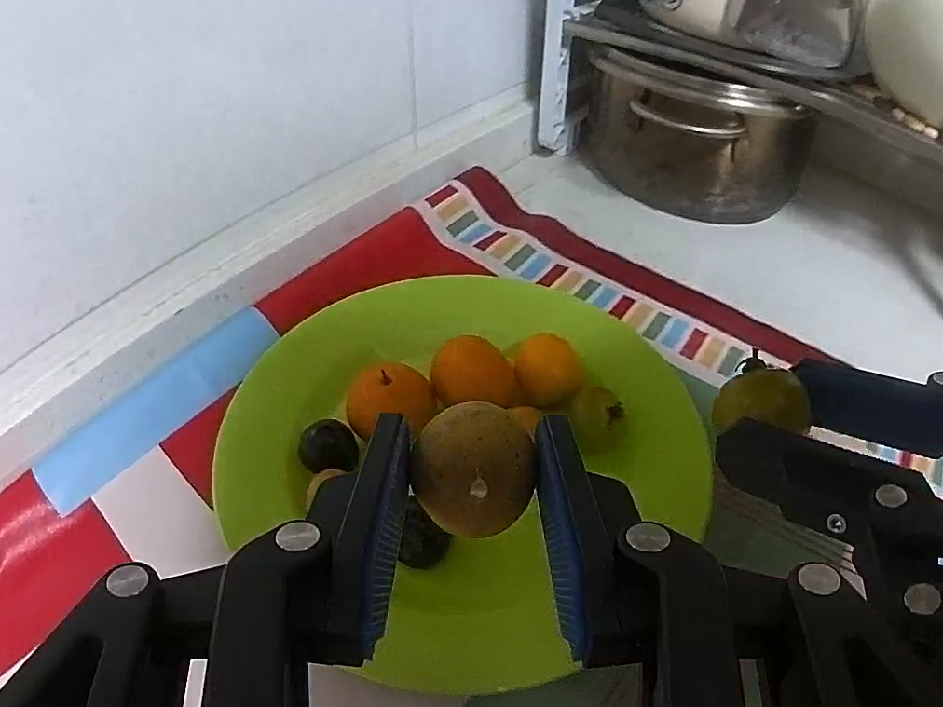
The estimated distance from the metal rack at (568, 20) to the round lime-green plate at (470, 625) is 398 mm.
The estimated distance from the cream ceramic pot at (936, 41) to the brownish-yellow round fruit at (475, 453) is 362 mm.
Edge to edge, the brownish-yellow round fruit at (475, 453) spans 25 mm.
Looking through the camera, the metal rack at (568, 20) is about 399 mm away.
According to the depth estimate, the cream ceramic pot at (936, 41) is 240 mm from the camera.
